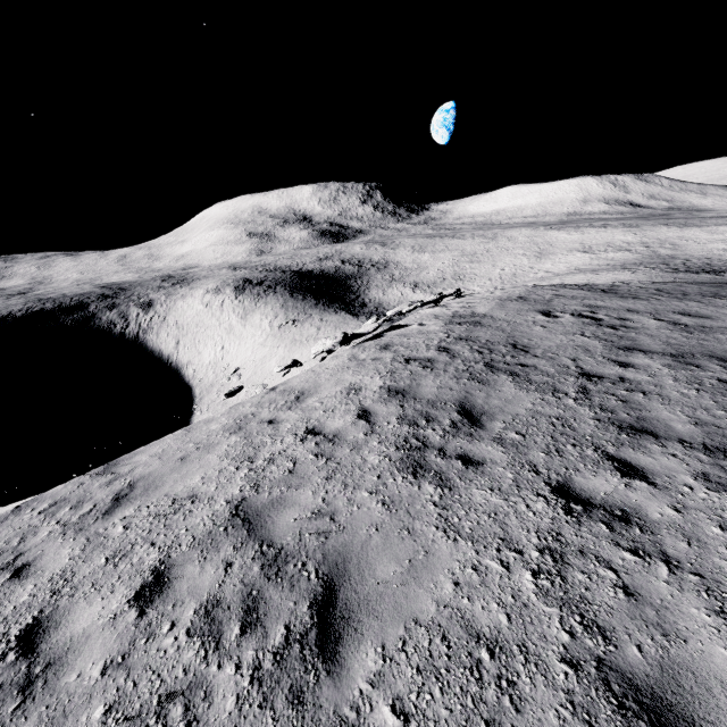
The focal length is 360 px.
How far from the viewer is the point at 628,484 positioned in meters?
4.49

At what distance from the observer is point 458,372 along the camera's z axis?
851 centimetres

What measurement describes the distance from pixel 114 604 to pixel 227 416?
5002 millimetres

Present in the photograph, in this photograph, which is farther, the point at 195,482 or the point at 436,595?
the point at 195,482

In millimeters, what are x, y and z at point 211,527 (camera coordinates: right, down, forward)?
(-1892, 2048, 4535)

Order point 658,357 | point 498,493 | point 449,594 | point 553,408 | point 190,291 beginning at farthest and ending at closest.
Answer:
point 190,291 > point 658,357 > point 553,408 > point 498,493 > point 449,594

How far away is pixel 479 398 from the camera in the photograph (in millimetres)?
7117

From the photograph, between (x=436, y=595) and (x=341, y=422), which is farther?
(x=341, y=422)

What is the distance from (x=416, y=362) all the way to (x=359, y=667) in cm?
709

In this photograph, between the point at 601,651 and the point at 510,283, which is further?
the point at 510,283

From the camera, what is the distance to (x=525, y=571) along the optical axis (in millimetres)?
3527

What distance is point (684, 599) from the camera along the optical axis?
313cm

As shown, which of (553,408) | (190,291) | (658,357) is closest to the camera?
(553,408)

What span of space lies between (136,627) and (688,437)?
23.6 feet

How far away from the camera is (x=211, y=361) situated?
6538cm

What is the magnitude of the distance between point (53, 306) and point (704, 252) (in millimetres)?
119877

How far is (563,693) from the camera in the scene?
260 cm

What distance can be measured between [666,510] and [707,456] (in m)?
1.48

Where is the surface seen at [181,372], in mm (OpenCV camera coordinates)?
(-32852, 1535, 65500)

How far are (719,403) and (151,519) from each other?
353 inches

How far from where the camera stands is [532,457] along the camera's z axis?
520 centimetres

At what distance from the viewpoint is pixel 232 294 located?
76062 millimetres

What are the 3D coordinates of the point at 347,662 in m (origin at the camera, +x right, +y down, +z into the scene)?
(-0.13, 2.42, 2.94)
